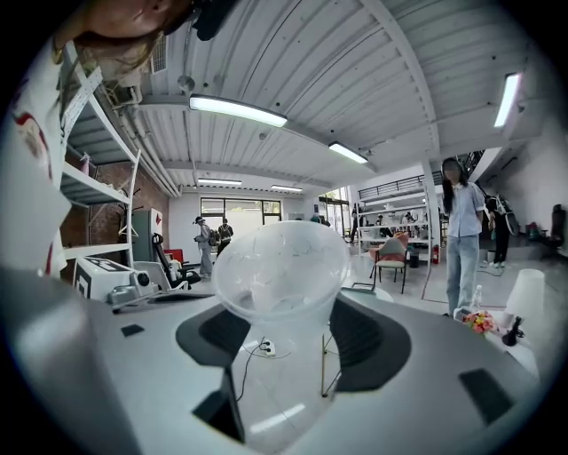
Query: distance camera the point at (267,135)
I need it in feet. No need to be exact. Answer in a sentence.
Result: I'd estimate 7 feet.
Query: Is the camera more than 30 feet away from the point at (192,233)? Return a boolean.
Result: False
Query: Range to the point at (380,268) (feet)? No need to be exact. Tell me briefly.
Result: Roughly 7 feet.
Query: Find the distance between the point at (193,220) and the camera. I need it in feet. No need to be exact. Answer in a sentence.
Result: The camera is 15 feet from the point at (193,220).
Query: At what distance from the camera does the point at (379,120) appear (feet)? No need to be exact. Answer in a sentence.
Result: Its depth is about 6 feet.
